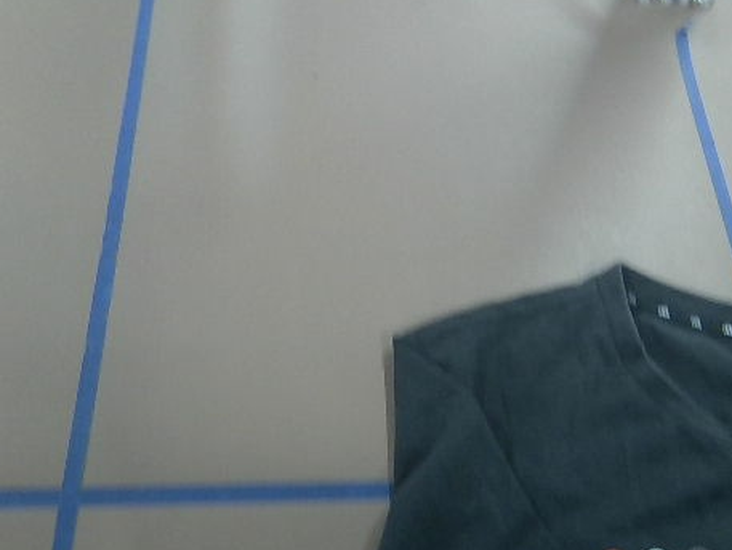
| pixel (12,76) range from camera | 52 centimeters. |
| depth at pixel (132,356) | 42 centimeters. |
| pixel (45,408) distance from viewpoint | 40 centimeters. |
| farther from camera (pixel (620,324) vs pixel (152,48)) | Pixel (152,48). |
